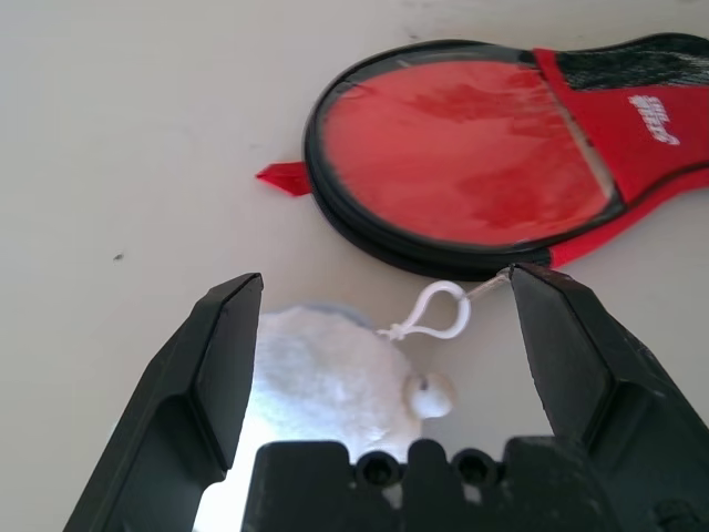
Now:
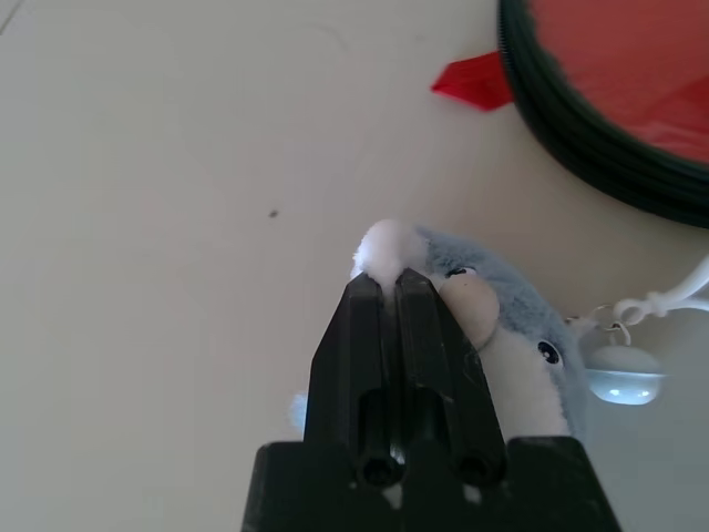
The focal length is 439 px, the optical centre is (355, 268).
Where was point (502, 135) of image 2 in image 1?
[303, 213]
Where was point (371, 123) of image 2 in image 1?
[207, 195]
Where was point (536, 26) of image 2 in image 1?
[329, 146]
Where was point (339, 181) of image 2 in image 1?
[174, 234]
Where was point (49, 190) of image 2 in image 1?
out of view
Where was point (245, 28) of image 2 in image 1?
[108, 114]
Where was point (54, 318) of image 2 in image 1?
out of view
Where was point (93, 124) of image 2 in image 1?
out of view
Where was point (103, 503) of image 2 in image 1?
out of view
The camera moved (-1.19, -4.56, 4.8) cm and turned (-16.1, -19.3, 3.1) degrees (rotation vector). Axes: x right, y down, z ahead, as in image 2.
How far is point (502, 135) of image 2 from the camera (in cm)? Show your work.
Same point in image 1: (303, 213)
Lens distortion: small
Corrected for the turn = (303, 213) rotated by (16.1, 19.3, -3.1) degrees = (449, 75)
Parallax in y = 75 - 135 = -60 px
Pixels from centre = 75 - 268 = -193 px
Depth = (focal length * move down - pixels from centre * move ahead) / parallax = (439 * (-4.56) - (-193) * 4.8) / (-60) = (-2001.84 - (-926.4)) / (-60) = -1075.44 / (-60) = 17.9 cm
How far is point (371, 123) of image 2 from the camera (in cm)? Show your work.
Same point in image 1: (207, 195)
Lens distortion: small
Corrected for the turn = (207, 195) rotated by (16.1, 19.3, -3.1) degrees = (348, 70)
Parallax in y = 70 - 123 = -53 px
Pixels from centre = 70 - 268 = -198 px
Depth = (focal length * move down - pixels from centre * move ahead) / parallax = (439 * (-4.56) - (-198) * 4.8) / (-53) = (-2001.84 - (-950.4)) / (-53) = -1051.44 / (-53) = 19.8 cm
